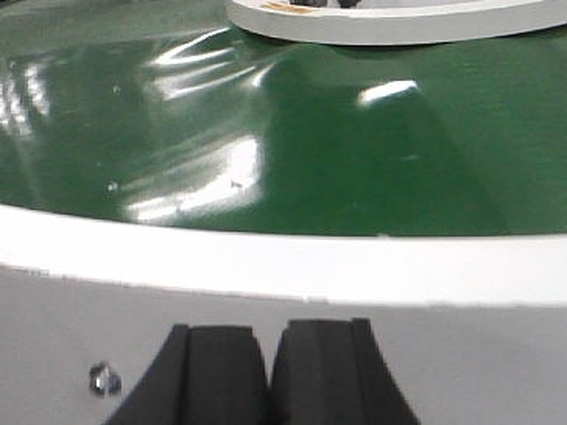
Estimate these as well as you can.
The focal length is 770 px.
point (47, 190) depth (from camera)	0.59 m
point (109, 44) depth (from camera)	0.99 m
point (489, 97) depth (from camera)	0.67 m
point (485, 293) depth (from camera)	0.34 m
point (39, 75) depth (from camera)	0.89 m
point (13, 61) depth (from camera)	0.95 m
